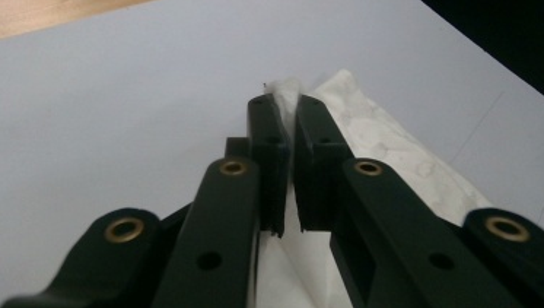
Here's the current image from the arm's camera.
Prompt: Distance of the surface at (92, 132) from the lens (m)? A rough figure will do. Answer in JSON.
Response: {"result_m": 0.21}

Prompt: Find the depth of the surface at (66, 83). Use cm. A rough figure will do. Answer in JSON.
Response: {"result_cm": 22}

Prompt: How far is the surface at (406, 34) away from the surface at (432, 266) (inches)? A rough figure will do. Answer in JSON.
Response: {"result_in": 17}

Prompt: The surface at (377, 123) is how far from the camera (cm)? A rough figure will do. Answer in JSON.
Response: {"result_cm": 30}

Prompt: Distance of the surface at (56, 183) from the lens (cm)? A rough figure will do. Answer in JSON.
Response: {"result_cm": 18}

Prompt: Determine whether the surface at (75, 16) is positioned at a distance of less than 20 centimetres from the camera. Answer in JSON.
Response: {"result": false}

